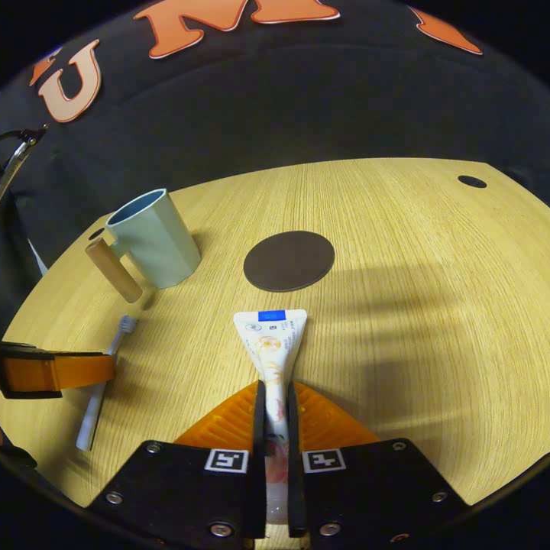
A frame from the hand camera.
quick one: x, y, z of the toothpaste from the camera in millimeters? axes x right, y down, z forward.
[-1, 34, 154]
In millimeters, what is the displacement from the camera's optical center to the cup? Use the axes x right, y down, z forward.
[-113, -55, 189]
